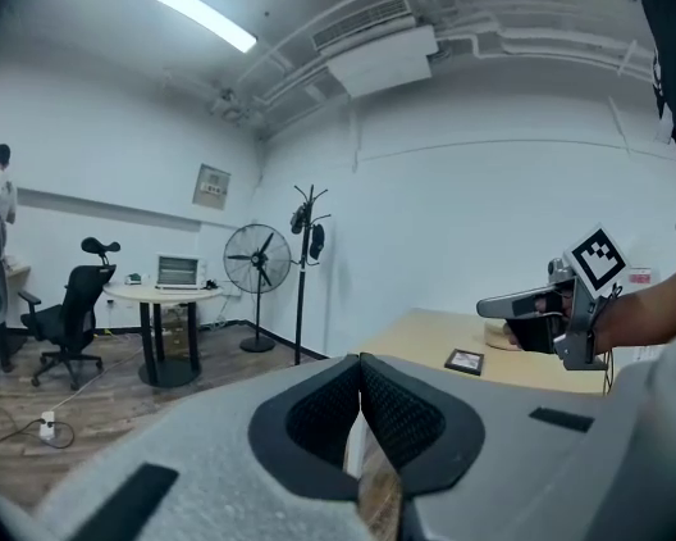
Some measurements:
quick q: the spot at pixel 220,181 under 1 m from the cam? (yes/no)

no

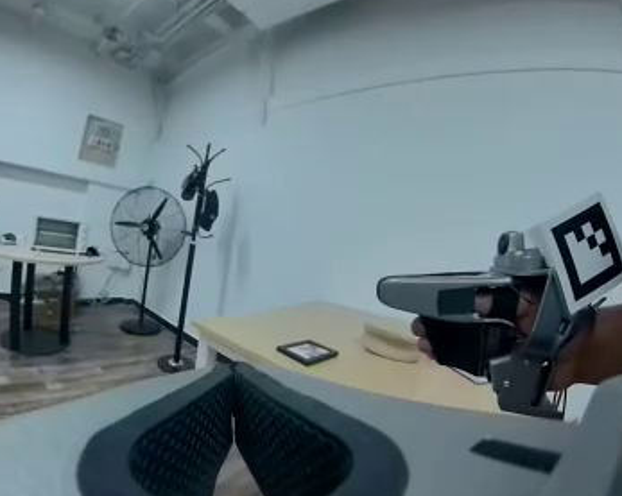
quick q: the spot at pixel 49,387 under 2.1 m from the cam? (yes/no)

yes

